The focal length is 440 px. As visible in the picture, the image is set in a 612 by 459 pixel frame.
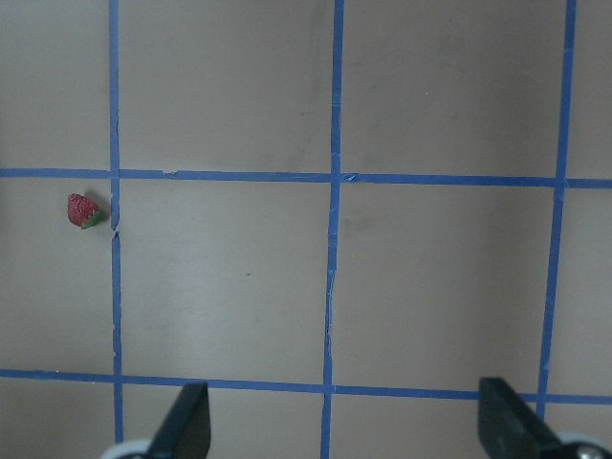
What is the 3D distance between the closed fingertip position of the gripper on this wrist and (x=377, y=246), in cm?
33.4

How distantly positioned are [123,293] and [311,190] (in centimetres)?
24.4

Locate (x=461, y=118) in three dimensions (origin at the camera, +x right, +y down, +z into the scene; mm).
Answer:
(162, -119, 468)

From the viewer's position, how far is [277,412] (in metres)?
0.511

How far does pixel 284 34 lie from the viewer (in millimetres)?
469

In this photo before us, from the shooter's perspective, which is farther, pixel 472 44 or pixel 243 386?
pixel 243 386

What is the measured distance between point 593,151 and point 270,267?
364 millimetres

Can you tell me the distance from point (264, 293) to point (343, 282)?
3.52 inches

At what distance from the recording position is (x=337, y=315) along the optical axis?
49.6 centimetres

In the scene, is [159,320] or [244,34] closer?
[244,34]

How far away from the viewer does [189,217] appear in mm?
494

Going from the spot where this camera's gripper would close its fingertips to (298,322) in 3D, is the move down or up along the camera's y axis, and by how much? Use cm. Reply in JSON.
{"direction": "down", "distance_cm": 4.5}

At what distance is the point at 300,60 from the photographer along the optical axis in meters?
0.471

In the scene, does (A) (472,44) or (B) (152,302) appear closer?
(A) (472,44)

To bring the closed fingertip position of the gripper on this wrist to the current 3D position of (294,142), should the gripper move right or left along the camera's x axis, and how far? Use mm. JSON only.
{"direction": "left", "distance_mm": 27}

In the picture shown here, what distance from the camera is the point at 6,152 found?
1.633 ft

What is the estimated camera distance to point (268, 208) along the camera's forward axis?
488 mm

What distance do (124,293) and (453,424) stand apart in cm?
40.2

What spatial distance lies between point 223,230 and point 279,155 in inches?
4.10

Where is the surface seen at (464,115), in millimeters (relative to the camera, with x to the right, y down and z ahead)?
(165, -122, 467)

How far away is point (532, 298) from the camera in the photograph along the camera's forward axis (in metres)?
0.482

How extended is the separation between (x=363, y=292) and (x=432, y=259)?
0.272 feet

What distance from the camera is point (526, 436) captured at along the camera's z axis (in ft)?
0.371

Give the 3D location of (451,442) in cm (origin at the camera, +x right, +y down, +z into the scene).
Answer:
(16.4, 24.0, 50.3)

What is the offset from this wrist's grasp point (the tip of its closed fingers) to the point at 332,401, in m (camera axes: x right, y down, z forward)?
(0.016, 0.136, 0.346)
